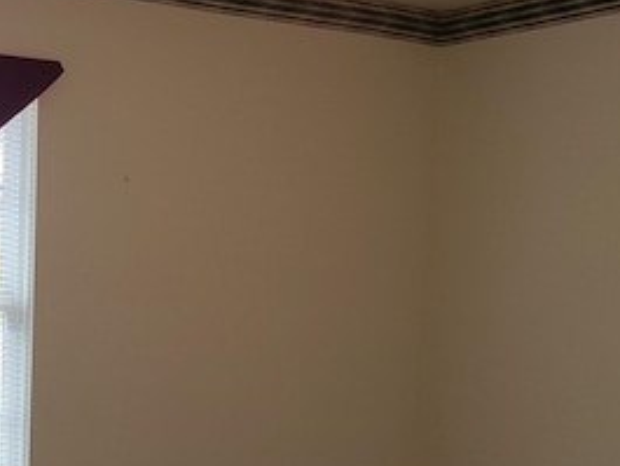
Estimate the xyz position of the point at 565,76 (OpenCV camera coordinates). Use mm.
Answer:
(823, -504, 3650)

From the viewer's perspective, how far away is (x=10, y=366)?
3100mm

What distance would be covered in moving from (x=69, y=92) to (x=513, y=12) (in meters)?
1.59

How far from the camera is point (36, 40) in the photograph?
3112 millimetres

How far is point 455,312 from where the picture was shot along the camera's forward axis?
397 cm

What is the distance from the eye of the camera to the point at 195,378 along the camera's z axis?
344 centimetres

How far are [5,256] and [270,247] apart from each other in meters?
0.95

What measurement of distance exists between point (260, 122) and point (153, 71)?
0.44 meters

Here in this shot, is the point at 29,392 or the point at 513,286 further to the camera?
the point at 513,286

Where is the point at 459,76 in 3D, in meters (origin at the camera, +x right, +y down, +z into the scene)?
(0.54, -0.57, 4.02)

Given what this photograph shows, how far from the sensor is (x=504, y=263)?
12.5ft

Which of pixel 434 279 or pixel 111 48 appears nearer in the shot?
pixel 111 48

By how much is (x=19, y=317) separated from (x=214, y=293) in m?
0.68

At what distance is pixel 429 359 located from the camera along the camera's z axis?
404 cm

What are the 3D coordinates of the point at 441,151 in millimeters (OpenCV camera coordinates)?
(480, -298, 4069)

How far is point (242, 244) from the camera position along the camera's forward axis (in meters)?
3.56

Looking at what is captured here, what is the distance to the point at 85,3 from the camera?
10.6 feet

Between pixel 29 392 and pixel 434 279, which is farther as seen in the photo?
pixel 434 279

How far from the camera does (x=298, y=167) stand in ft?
12.2

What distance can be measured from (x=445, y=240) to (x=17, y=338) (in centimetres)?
169

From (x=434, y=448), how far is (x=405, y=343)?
1.37 feet
